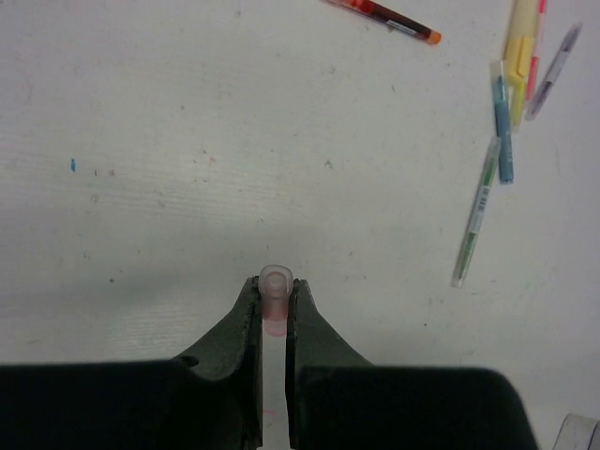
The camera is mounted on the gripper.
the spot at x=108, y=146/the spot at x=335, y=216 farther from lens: The spot at x=335, y=216.
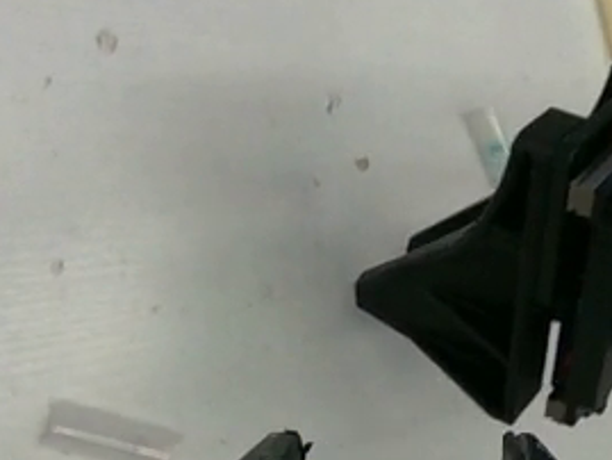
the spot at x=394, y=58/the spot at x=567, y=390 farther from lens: The spot at x=394, y=58.
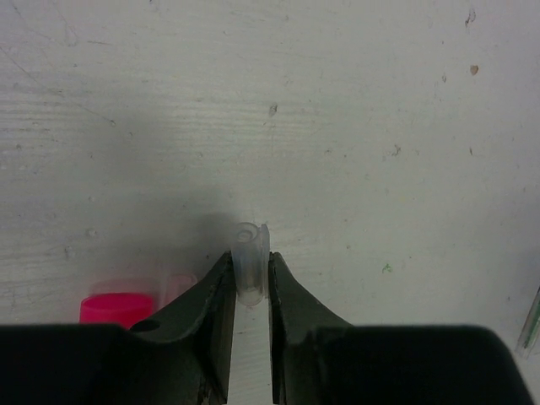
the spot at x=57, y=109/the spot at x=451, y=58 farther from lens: The spot at x=451, y=58.
